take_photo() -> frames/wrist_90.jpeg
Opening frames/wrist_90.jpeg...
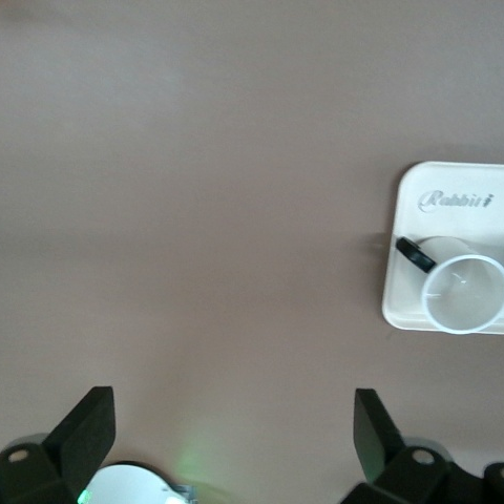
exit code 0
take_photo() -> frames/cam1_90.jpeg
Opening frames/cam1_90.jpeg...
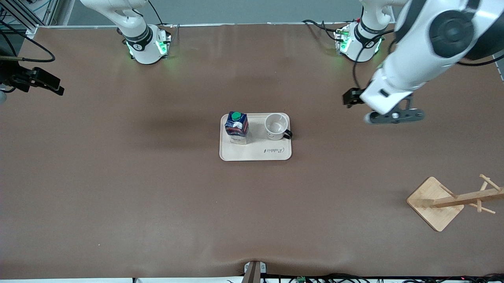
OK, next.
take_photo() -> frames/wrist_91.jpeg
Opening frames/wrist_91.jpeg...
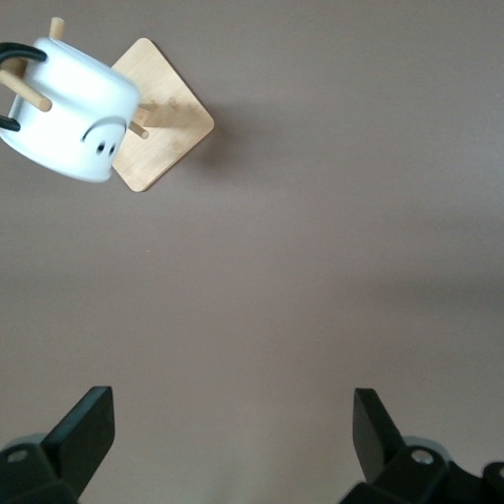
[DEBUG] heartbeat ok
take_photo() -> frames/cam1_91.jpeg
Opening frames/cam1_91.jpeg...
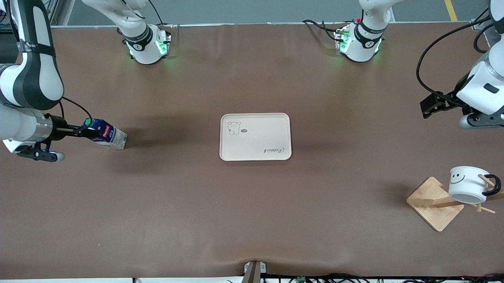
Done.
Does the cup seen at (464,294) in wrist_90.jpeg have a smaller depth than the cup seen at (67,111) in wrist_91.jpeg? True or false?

false

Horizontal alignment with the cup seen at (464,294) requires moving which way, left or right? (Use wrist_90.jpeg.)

right

